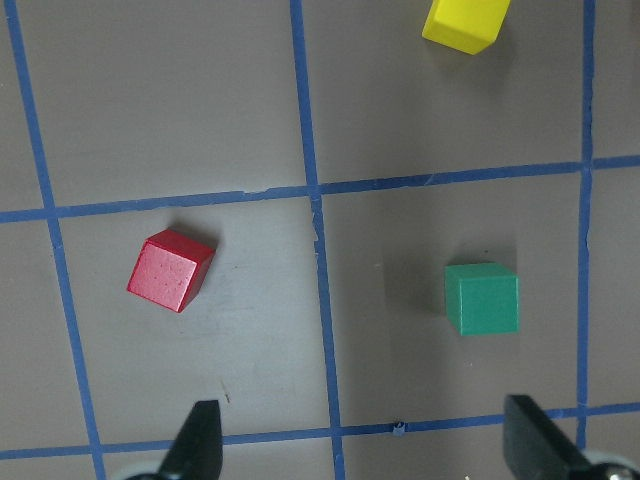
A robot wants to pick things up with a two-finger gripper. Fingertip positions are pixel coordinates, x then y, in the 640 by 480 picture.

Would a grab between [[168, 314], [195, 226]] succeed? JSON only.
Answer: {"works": true}

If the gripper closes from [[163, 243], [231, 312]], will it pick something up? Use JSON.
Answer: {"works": false, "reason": "finger_hits_object"}

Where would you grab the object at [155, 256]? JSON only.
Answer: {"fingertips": [[137, 251], [212, 284]]}

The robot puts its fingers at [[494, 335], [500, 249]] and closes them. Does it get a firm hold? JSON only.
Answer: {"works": true}

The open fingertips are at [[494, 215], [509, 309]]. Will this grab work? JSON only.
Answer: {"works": false, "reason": "finger_hits_object"}

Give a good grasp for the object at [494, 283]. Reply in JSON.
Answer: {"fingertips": [[436, 315], [517, 270]]}

